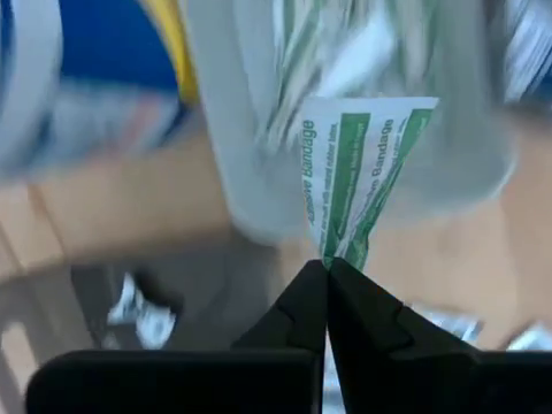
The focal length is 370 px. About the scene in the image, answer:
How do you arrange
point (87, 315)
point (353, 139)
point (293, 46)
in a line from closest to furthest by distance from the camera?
1. point (353, 139)
2. point (293, 46)
3. point (87, 315)

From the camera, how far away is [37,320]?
1.087 feet

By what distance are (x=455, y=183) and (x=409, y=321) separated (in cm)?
14.8

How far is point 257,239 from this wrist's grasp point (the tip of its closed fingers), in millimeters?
175

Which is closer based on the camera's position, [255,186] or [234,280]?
[255,186]

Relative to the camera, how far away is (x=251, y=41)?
0.25 m

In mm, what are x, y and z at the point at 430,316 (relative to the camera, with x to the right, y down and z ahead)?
(116, 82, 272)

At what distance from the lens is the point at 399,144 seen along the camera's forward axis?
0.09 meters

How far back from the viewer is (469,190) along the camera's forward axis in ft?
0.58

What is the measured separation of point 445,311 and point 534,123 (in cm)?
14.3

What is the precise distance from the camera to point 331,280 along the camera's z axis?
8.8 centimetres

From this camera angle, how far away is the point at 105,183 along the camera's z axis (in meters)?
0.29

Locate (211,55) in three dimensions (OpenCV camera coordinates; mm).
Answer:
(-39, -91, 225)

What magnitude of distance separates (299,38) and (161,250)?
0.19 m

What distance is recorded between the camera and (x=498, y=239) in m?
0.25

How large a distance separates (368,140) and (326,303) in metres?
0.04

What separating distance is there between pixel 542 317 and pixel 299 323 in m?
0.28

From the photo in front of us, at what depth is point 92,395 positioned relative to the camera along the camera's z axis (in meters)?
0.04

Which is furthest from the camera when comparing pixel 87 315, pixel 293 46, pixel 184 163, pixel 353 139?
pixel 87 315

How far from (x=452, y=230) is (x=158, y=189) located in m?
0.22

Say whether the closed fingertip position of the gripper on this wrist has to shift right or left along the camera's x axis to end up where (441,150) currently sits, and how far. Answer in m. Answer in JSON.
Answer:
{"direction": "right", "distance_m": 0.093}

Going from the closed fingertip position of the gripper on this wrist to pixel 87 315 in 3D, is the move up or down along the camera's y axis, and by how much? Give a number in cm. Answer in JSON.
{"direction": "down", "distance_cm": 7.4}

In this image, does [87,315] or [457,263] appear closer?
[457,263]

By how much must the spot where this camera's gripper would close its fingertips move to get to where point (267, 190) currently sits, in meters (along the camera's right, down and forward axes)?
(-0.020, -0.031, 0.146)

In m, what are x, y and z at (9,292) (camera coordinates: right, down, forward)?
(-0.233, 0.075, 0.329)

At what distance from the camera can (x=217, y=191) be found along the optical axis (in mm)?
277
